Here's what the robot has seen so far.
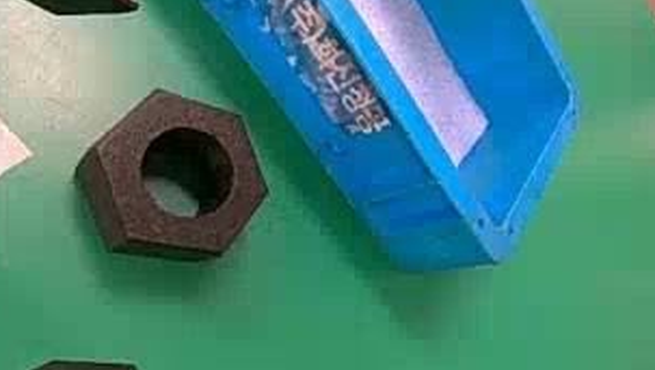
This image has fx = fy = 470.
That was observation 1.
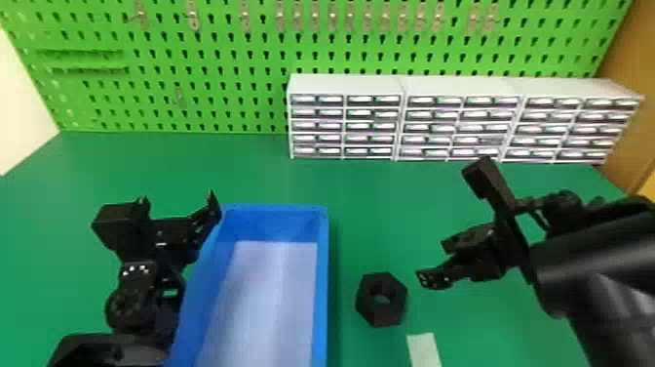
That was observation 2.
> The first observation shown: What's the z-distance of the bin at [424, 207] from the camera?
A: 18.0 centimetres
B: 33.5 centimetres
B
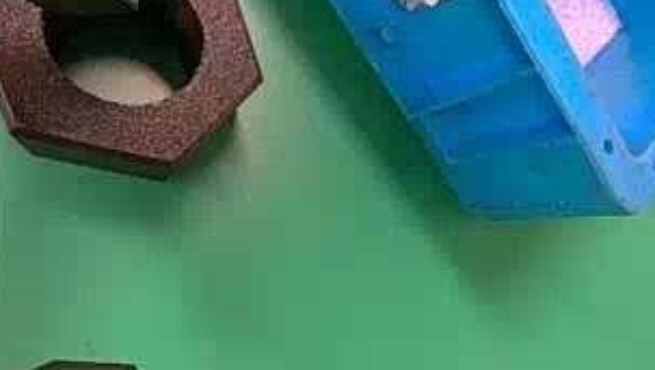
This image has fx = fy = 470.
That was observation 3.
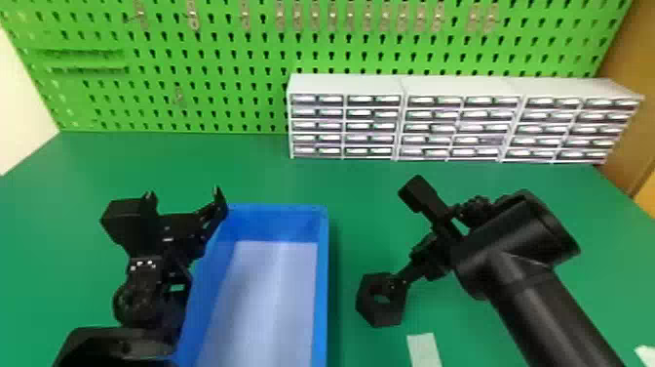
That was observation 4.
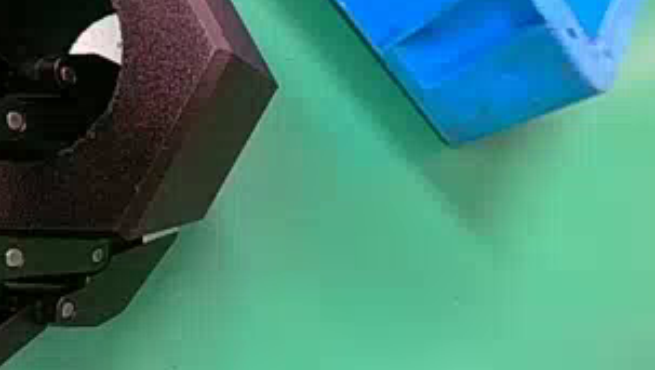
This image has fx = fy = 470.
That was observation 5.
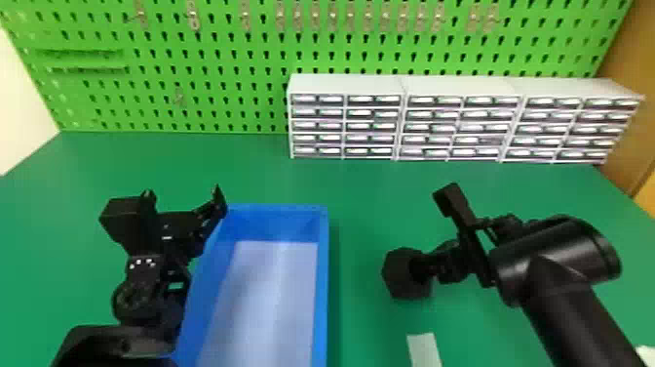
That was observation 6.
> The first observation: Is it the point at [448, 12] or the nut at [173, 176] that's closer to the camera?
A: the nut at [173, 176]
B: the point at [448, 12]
A
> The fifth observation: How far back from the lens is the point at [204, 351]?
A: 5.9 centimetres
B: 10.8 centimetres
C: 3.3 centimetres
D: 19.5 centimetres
D
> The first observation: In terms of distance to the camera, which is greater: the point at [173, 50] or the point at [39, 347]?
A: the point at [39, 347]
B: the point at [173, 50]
B
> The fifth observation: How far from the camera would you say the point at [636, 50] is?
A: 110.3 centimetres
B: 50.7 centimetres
B
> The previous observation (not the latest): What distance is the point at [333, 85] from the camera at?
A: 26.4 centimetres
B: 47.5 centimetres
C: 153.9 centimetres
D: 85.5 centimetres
A
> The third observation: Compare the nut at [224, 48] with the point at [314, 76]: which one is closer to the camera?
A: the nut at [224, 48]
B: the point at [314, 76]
A
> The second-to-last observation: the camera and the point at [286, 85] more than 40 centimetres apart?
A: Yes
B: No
B
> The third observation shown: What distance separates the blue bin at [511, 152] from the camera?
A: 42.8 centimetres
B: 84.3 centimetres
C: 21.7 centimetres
C
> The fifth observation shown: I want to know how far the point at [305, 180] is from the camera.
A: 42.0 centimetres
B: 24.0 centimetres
B
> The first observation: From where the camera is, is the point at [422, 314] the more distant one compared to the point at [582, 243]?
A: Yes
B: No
B
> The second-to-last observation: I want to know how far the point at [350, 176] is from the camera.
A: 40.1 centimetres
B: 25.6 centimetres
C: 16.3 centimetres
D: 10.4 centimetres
B
